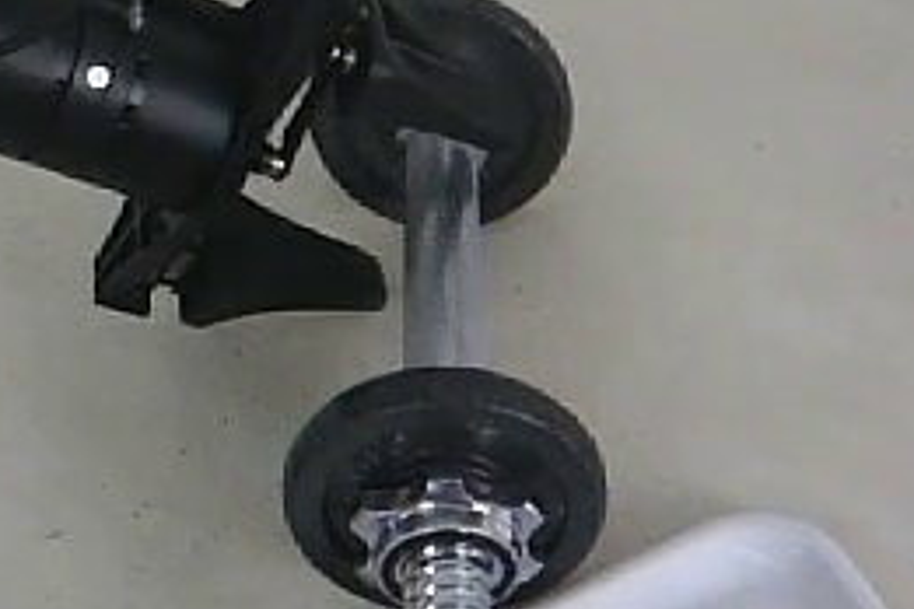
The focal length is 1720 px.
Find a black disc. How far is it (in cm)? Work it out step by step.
Location: (439, 421)
Edges: (285, 484), (604, 484)
Size in pixels = 604 - 285 = 319 px
Real size: about 8.9 cm
Distance = focal length * real size / size in pixels = 1720 * 8.9 / 319 = 48.0 cm
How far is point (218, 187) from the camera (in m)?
0.465
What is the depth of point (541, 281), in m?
0.613
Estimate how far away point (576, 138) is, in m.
0.660
